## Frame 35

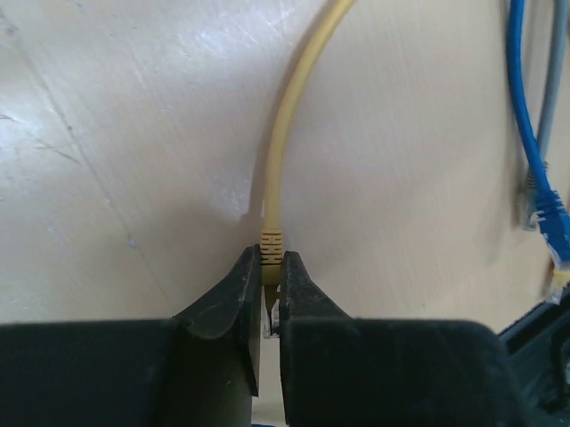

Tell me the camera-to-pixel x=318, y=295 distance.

93 millimeters.

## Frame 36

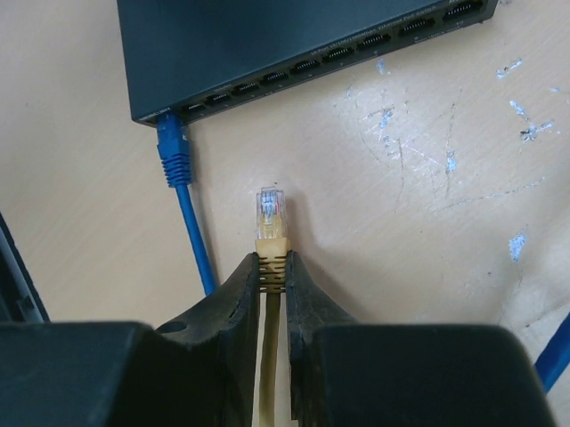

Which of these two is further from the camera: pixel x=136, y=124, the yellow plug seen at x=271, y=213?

Pixel x=136, y=124.

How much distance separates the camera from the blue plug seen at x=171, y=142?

168 millimeters.

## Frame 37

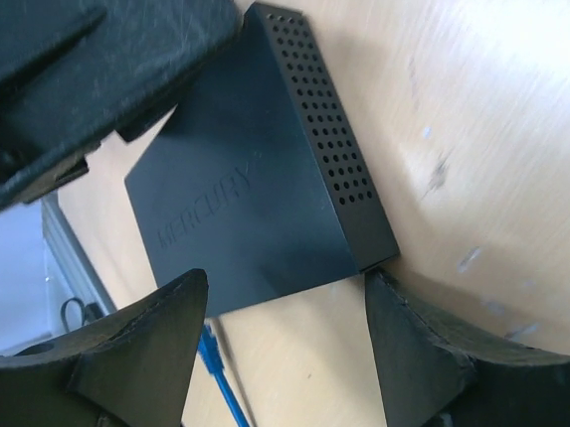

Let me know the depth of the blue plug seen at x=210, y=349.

239 millimeters.

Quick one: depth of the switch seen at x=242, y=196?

157 millimeters.

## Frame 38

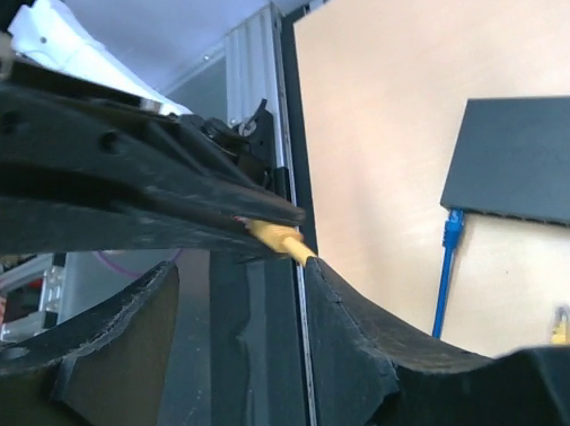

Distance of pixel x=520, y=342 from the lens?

342 millimeters.

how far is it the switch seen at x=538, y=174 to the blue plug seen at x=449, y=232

80 millimeters.

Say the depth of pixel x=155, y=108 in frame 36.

160 millimeters.

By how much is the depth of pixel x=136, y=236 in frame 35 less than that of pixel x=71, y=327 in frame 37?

387 millimeters.

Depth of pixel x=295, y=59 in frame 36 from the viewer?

137 millimeters.

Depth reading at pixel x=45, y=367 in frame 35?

31 millimeters.

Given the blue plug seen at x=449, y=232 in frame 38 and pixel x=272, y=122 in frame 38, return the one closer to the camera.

The blue plug seen at x=449, y=232 in frame 38.

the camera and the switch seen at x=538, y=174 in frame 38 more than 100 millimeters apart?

Yep.

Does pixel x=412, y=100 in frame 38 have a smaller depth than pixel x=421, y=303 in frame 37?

Nope.

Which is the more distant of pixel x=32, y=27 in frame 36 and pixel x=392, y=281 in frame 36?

Pixel x=32, y=27 in frame 36.

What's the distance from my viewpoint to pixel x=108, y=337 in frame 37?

83 millimeters.

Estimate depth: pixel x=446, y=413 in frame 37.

66 millimeters.

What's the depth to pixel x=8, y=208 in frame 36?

240 millimeters.

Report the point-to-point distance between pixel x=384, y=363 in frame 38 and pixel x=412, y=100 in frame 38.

438 millimeters.

